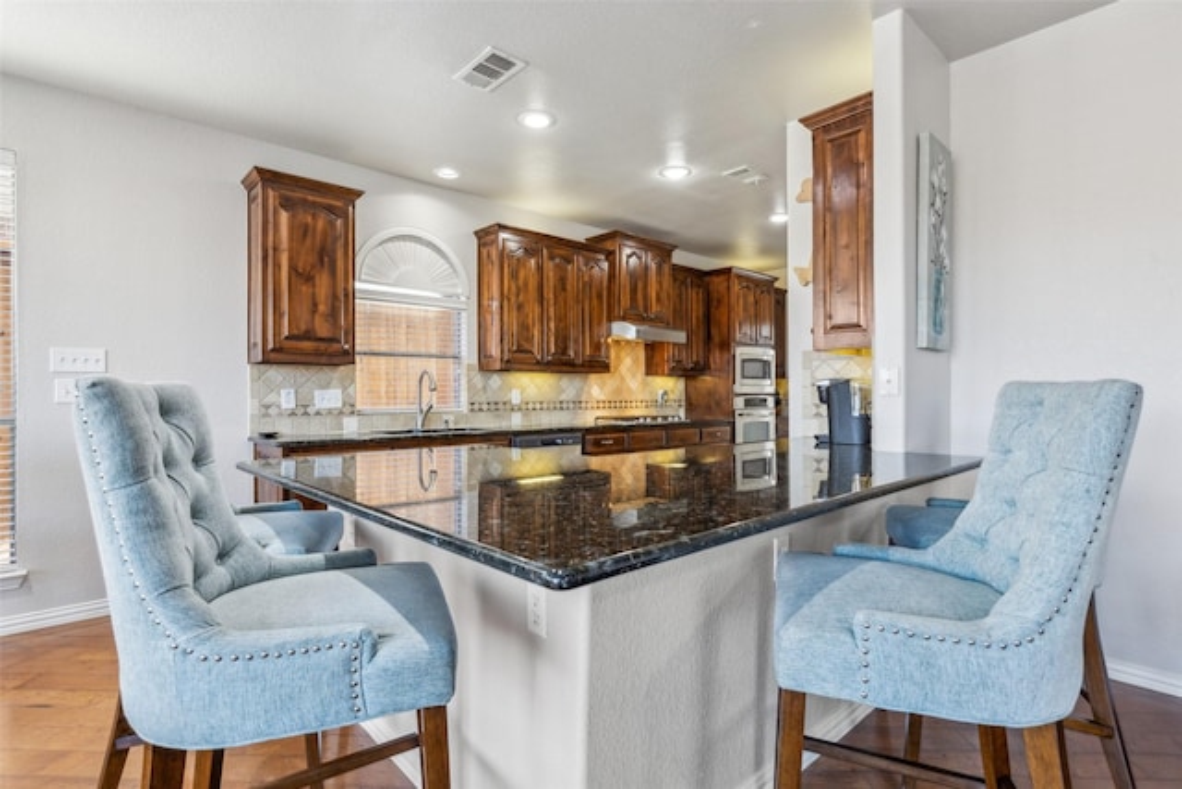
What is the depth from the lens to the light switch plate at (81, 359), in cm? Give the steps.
Edge pixels: (49, 359), (107, 361)
Physical size parallel to the image plane ≈ 28.9 cm
Size in the image = sqrt((107 - 49)^2 + (361 - 359)^2) = 58 px
Focal length ≈ 620 px
Distance = focal length * physical size / size in the image = 620 * 28.9 / 58 = 308.9 cm
